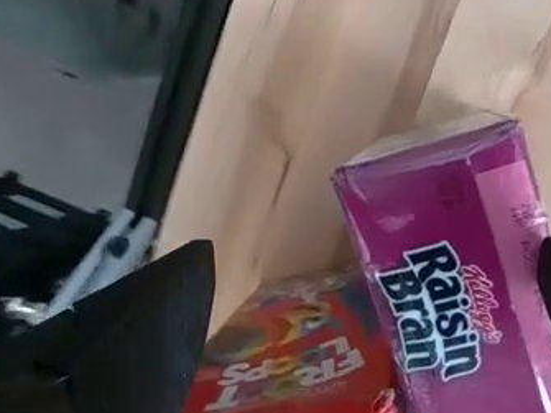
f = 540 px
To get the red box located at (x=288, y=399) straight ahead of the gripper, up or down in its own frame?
Down.
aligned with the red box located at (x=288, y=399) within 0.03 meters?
No.
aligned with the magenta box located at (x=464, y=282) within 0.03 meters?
Yes.
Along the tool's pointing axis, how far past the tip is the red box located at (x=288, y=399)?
0.8 centimeters.
